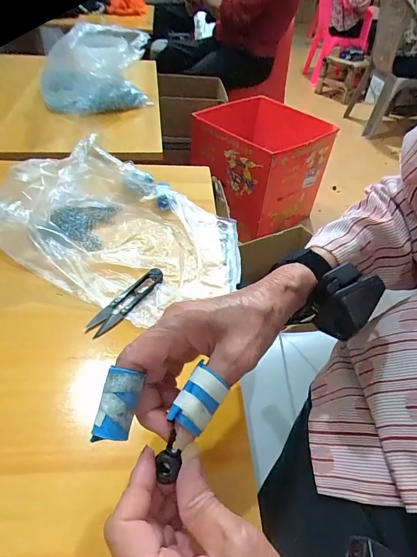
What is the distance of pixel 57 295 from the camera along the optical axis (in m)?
0.36

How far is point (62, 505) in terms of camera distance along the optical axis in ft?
0.78

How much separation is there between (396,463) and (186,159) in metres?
1.25

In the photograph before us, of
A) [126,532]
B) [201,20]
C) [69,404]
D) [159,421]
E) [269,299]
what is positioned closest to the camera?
[126,532]

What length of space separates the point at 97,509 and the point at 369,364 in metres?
0.24

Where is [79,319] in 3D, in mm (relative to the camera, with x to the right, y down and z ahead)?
(-131, 42, 345)

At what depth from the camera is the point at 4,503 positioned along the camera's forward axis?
235 mm

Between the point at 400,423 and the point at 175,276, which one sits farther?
the point at 175,276

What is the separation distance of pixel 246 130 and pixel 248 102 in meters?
0.10

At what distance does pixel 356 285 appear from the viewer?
24.7cm

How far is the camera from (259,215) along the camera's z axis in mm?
1183

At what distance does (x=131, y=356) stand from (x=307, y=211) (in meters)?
1.28

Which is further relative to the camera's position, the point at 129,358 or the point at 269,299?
the point at 269,299

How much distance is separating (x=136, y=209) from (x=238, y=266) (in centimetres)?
16.8

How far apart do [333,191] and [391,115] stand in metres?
1.31

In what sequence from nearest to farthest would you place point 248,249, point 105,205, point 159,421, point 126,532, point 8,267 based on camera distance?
point 126,532
point 159,421
point 8,267
point 105,205
point 248,249

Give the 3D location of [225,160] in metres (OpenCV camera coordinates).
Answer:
(0.055, -0.371, 1.065)

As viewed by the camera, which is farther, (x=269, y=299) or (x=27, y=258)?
(x=27, y=258)

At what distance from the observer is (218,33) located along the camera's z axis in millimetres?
1469

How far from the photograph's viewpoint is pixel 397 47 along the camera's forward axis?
67.13 inches

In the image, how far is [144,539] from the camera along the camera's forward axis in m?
0.17

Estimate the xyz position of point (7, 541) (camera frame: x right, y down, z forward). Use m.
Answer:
(-0.131, 0.171, 0.220)

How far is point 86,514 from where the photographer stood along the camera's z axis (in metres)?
0.23
